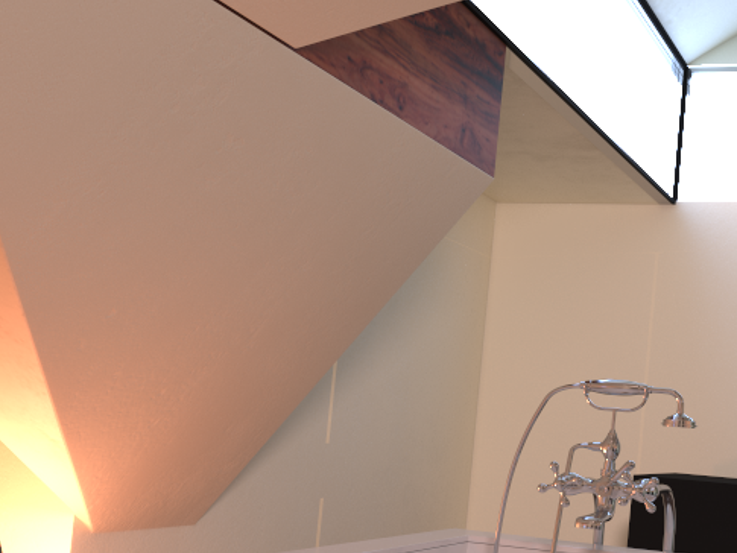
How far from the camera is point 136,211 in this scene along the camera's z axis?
247cm

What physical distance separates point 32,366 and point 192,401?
64 centimetres

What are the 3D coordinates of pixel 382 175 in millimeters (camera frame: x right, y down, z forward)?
(31, -229, 3089)

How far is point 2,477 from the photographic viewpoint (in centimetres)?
335

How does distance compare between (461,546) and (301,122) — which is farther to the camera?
(461,546)

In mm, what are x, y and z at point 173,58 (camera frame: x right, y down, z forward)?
(-321, -358, 2248)

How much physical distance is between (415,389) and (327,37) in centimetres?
297

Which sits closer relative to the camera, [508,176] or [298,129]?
[298,129]

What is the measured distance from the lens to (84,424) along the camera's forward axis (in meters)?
2.90

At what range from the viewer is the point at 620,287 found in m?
5.86

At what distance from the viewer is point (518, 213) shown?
610cm

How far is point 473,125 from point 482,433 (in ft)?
9.26

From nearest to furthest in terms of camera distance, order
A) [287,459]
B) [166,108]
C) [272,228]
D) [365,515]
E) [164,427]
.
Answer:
[166,108] → [272,228] → [164,427] → [287,459] → [365,515]

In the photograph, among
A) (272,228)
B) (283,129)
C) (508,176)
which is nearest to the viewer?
(283,129)

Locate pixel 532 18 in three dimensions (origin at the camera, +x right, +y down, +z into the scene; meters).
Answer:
(0.48, -0.74, 3.97)

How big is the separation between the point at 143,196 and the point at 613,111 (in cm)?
282

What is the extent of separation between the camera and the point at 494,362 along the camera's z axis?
6.04 metres

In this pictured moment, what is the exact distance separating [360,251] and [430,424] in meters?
2.33

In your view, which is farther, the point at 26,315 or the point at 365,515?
the point at 365,515

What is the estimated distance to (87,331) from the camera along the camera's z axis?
2.64 metres

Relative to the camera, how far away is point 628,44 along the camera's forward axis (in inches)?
201

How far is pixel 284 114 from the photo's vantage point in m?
2.61

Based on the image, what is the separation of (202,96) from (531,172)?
3138mm
